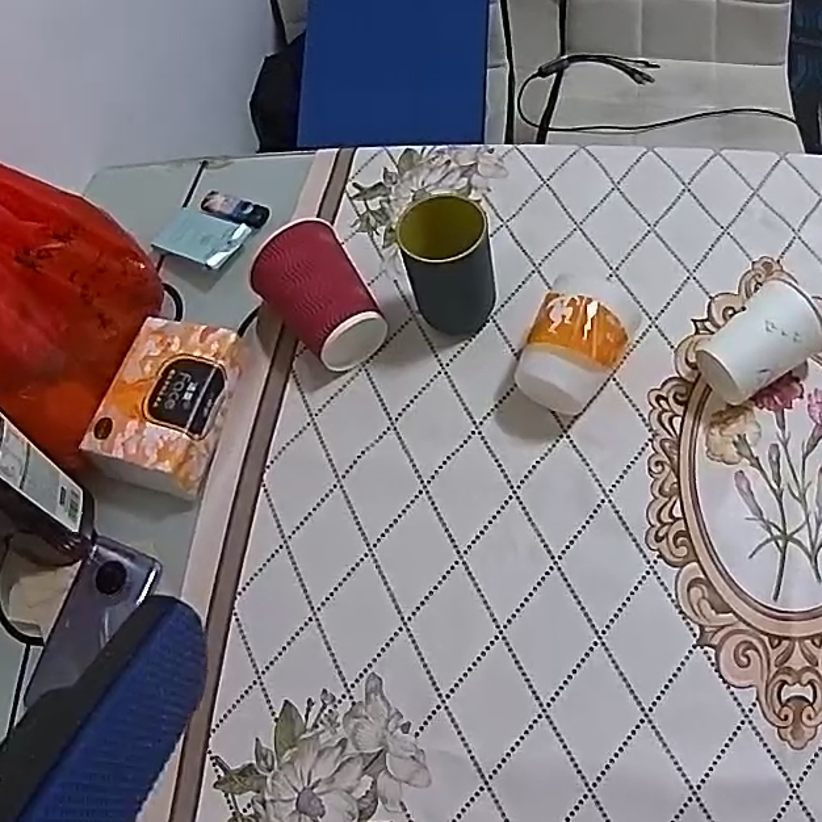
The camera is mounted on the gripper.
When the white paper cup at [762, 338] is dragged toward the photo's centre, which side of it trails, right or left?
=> right
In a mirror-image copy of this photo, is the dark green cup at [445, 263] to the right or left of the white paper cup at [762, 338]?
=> right
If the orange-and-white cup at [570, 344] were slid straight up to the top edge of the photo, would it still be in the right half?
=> yes
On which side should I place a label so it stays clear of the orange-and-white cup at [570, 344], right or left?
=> left
